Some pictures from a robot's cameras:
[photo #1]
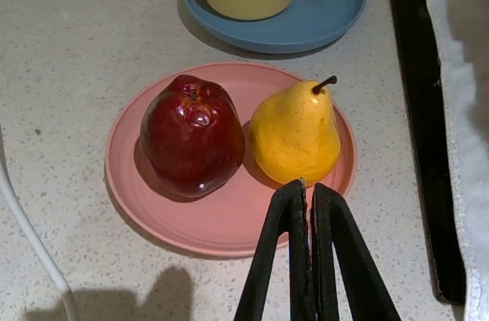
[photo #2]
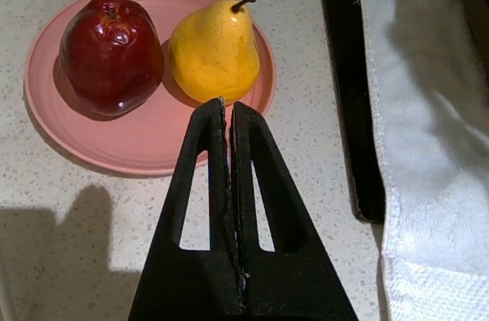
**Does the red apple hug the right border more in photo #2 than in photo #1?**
No.

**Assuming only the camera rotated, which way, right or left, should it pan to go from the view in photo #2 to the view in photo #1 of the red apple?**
Left.

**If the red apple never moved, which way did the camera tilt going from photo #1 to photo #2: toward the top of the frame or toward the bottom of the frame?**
Toward the bottom of the frame.

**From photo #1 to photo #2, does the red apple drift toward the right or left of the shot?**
Left.

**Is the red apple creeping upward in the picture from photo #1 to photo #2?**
Yes.

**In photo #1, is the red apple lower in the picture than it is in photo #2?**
Yes.

